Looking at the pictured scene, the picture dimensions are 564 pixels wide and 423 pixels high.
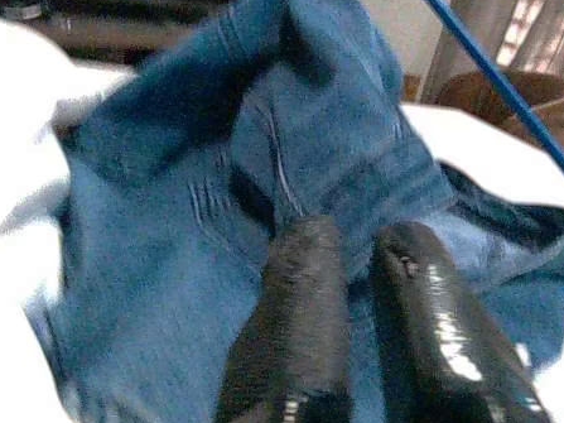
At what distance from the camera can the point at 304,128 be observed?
0.200m

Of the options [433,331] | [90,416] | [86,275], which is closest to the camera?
[433,331]

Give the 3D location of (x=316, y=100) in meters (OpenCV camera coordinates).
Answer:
(0.014, -0.045, 0.206)

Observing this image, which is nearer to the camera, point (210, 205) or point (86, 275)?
point (86, 275)

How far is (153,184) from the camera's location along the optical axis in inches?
10.12

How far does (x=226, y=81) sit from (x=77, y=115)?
0.258 ft

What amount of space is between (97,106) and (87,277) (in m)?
0.130

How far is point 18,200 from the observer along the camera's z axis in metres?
0.184

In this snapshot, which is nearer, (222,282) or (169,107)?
(222,282)

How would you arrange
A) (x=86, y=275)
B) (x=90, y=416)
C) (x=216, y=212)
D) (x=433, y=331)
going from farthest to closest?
1. (x=216, y=212)
2. (x=86, y=275)
3. (x=90, y=416)
4. (x=433, y=331)

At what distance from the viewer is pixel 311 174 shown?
0.189 meters

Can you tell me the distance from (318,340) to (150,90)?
237 millimetres

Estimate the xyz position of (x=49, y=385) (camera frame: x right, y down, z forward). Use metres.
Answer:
(-0.056, 0.042, 0.129)

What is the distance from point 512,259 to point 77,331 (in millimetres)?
193

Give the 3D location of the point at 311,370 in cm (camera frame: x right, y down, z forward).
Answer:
(0.3, 1.8, 5.9)

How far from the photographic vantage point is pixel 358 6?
0.813 ft

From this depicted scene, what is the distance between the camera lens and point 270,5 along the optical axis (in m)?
0.257

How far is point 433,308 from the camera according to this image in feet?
0.213

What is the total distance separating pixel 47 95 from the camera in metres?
0.247

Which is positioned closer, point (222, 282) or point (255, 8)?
point (222, 282)

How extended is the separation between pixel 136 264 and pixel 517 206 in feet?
0.791

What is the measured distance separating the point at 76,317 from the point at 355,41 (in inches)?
6.17

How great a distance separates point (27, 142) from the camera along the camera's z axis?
0.678ft
